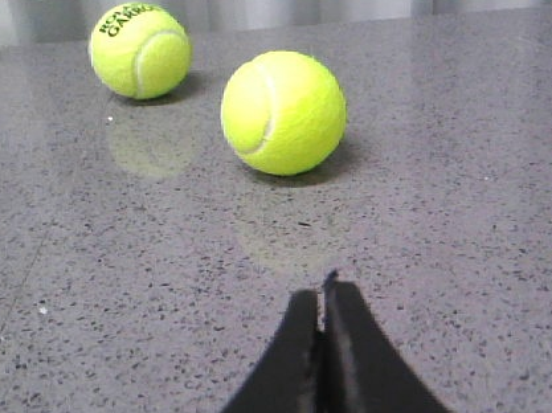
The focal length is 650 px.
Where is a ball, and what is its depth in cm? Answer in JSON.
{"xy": [283, 106], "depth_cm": 32.3}
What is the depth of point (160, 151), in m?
0.390
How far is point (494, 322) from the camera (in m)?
0.245
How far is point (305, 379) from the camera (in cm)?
8.3
